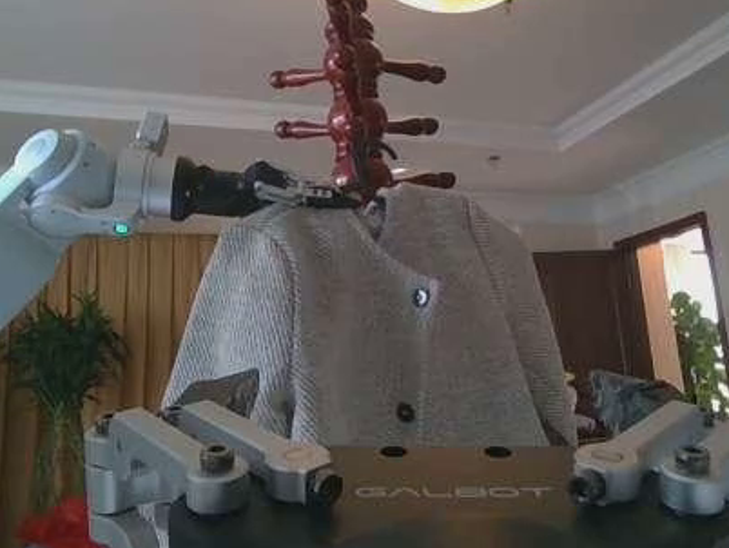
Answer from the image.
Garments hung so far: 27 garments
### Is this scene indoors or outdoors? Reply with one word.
Indoors

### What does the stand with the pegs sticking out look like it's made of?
It looks like it's made of polished, reddish-brown wood.

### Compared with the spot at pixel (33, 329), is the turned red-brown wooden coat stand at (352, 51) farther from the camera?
no

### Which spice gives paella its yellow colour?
Saffron

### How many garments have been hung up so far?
27 garments

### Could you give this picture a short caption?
Robot arm handling a hanging grey jacket

